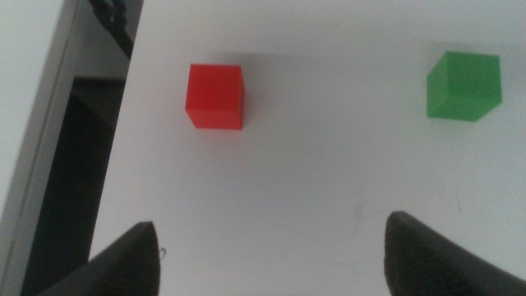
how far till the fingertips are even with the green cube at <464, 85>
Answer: 24 centimetres.
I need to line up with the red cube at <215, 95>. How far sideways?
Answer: Left by 5 centimetres.
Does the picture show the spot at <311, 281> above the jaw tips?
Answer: No.
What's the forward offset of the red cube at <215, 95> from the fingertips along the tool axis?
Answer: 24 centimetres.
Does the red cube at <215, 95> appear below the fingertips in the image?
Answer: No.
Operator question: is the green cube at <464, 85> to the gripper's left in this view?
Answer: No.
